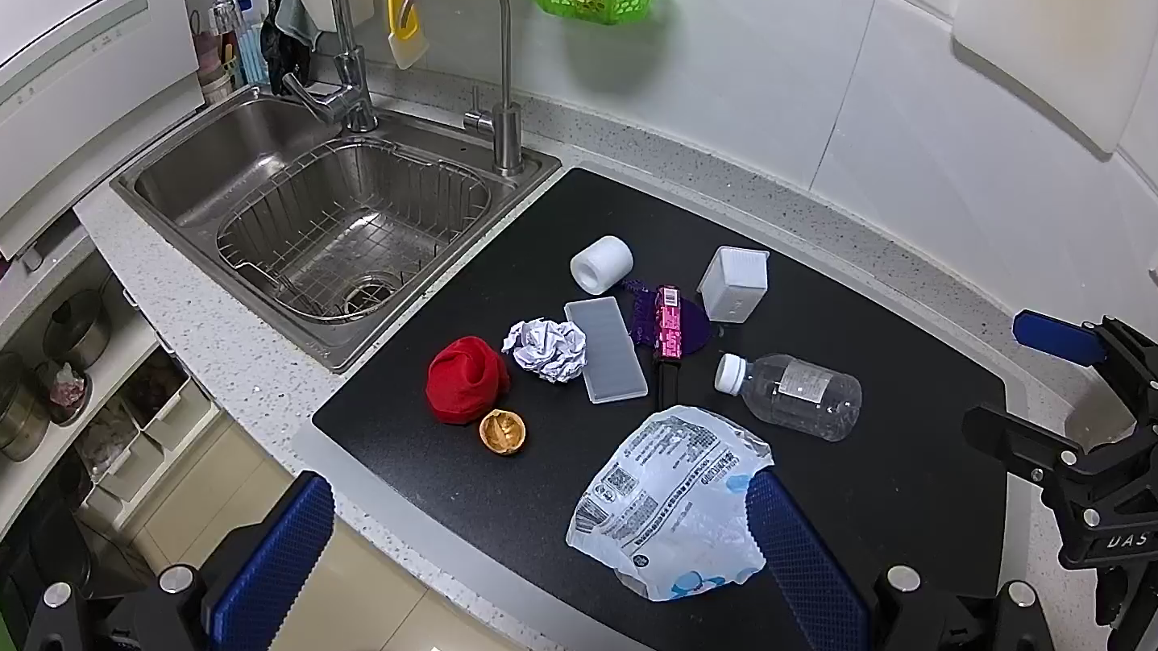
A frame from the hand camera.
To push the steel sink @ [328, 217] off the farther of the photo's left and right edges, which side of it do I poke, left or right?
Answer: left
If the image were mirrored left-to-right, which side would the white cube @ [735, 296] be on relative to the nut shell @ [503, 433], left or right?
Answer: left
